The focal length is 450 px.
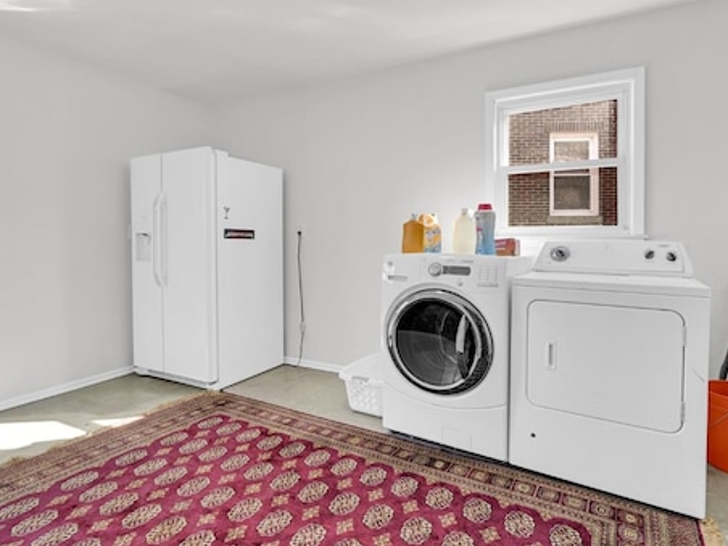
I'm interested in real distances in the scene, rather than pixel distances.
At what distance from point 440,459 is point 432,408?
0.77 feet

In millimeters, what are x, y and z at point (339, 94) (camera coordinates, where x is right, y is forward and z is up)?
(-190, 3477, 1394)

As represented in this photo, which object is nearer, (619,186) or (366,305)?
(619,186)

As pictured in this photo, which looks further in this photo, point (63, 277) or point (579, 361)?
point (63, 277)

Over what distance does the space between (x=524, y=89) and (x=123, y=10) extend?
2.37 metres

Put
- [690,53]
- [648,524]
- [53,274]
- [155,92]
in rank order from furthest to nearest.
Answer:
[155,92] > [53,274] > [690,53] > [648,524]

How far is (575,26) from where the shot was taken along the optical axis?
8.59ft

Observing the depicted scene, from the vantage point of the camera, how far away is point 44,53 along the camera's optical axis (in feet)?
9.74

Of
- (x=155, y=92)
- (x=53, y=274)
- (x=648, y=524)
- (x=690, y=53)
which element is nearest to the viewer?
(x=648, y=524)

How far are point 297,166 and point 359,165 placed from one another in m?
0.60

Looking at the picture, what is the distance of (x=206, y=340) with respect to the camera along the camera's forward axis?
10.2ft

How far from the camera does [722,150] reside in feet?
7.62

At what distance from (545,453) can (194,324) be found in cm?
233

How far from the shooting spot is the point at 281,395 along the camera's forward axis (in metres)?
3.09

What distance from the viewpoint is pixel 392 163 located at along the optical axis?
3.29 meters

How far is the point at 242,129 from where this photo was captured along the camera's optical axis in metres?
3.98

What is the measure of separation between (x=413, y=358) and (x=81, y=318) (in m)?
2.48

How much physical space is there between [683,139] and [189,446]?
307 cm

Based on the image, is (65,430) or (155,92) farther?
(155,92)

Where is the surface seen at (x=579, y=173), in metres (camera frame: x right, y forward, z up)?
(1.34, 2.76, 0.62)

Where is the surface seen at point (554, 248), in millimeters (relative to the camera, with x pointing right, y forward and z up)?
(1030, 2415, 133)

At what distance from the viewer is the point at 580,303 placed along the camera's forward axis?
73.1 inches

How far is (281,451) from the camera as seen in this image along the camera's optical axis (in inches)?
89.4
